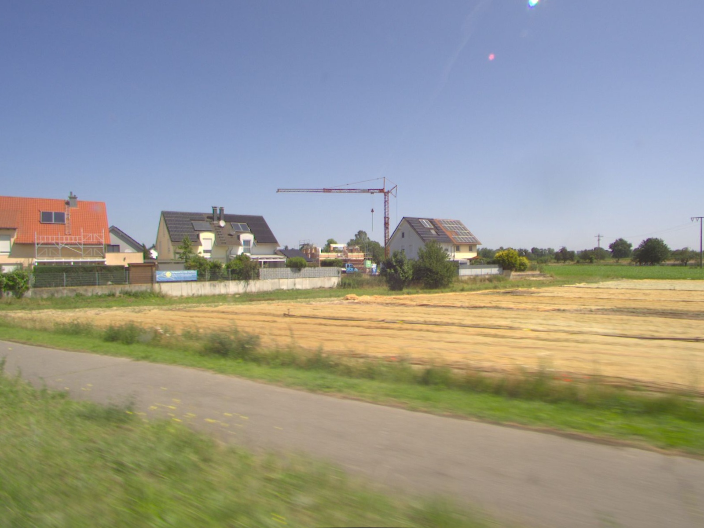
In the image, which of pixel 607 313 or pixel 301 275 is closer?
pixel 607 313

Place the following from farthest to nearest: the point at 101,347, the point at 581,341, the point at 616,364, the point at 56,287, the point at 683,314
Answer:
the point at 56,287
the point at 683,314
the point at 581,341
the point at 101,347
the point at 616,364

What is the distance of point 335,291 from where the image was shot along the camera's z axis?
2029 inches

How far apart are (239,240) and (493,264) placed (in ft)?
143

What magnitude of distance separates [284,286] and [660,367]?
45.2 meters

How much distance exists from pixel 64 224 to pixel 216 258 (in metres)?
17.3

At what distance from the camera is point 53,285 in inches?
1587

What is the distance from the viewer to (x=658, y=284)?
59.8 metres

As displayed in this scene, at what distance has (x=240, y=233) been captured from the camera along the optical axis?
6248cm

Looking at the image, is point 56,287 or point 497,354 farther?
point 56,287

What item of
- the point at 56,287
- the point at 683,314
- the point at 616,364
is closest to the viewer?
the point at 616,364

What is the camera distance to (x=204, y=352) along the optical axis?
10.2m

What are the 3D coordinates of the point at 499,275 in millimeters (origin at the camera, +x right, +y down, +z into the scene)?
(25387, 1936, 73643)

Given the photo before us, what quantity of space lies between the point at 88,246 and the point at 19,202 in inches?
393

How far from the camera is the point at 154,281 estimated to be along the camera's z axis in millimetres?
44644

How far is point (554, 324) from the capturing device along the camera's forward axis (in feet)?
62.1

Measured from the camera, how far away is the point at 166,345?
1123cm

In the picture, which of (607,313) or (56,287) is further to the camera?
(56,287)

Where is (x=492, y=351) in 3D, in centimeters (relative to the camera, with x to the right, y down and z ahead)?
(390, 233, 1185)

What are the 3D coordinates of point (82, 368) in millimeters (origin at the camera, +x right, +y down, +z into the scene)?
(-5433, 2035, 8829)

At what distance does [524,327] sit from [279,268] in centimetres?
4878

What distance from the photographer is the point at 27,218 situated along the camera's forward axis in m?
48.7

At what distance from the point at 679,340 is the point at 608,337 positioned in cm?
207
